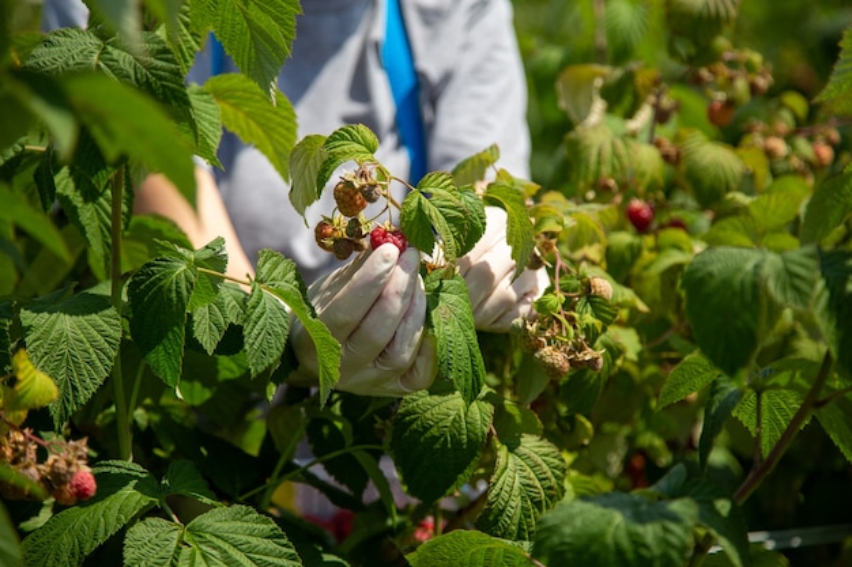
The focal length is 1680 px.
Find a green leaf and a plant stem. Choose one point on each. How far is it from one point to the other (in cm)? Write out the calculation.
Green leaf: at (304, 312), depth ≈ 102.1 cm
Plant stem: at (116, 303), depth ≈ 104.4 cm
Gap in the image plane ≈ 11.9 cm
Depth gap = 104.4 − 102.1 = 2.3 cm
Total distance = √(gap in the image plane² + depth gap²) = √(11.9² + 2.3²) = 12.1 cm
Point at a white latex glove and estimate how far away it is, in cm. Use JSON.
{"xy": [373, 324], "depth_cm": 106.8}
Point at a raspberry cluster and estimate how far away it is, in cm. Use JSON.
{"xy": [561, 336], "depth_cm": 110.9}
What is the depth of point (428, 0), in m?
1.572
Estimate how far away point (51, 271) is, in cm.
127.2
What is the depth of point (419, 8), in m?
1.577
